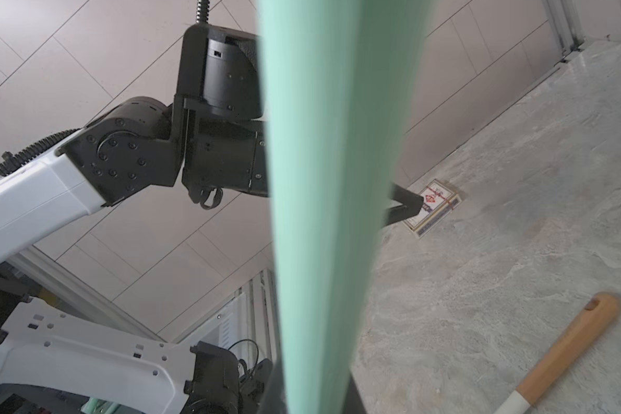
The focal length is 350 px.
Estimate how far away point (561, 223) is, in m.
0.433
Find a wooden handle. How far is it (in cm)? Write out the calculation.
Location: (599, 312)
Edges: (524, 397), (614, 295)
Size in the image = sqrt((614 - 524)^2 + (397 - 295)^2) = 136 px
Physical size ≈ 12.5 cm
Depth = focal length * physical size / size in the image = 350 * 12.5 / 136 = 32.2 cm
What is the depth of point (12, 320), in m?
0.343
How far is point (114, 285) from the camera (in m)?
0.742
